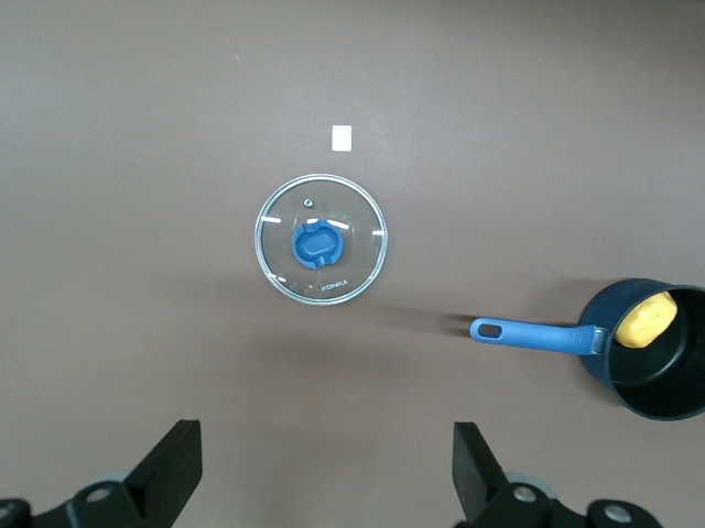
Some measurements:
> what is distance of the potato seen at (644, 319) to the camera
Around 52.7 cm
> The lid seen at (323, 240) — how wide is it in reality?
Around 17.0 cm
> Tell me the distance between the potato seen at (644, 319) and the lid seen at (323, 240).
Around 41.1 cm
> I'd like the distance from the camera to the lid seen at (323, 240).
Around 51.7 cm
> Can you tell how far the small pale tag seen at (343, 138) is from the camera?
Around 53.9 cm
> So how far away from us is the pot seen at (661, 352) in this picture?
Around 57.8 cm
